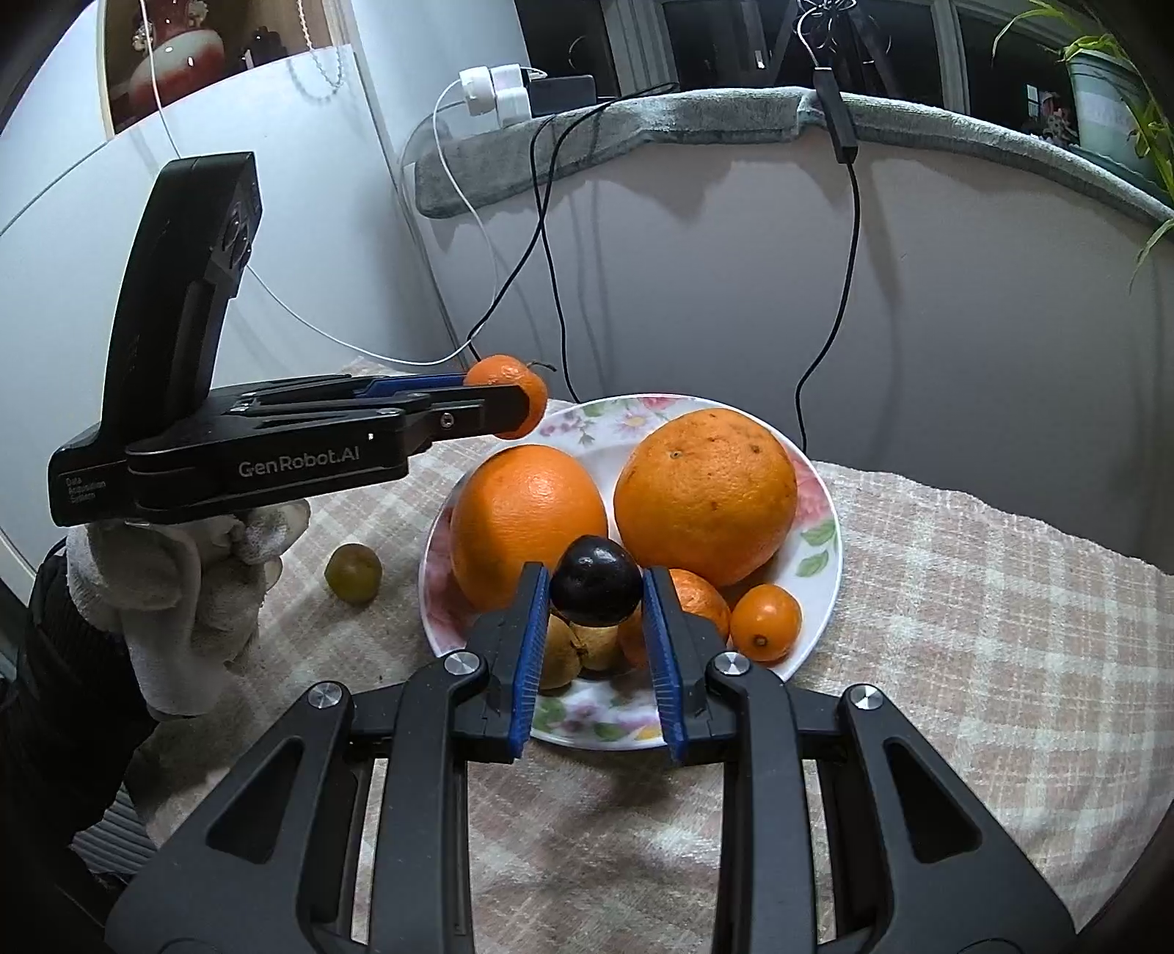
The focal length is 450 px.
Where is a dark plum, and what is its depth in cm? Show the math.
Position in the image: (596, 580)
Opposite edges: (558, 562), (636, 610)
Size in pixels = √((636 - 558)² + (610 - 562)²) = 92 px
True size ≈ 2.5 cm
Distance = focal length × true size / size in pixels = 450 × 2.5 / 92 = 12.2 cm
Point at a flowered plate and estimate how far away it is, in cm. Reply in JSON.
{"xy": [825, 558], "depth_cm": 15.3}
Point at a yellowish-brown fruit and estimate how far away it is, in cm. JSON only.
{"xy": [558, 653], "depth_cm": 14.0}
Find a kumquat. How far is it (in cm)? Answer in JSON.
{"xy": [766, 623], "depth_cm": 12.6}
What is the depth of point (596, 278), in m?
0.412
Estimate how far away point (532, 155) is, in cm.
33.8
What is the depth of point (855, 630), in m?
0.156
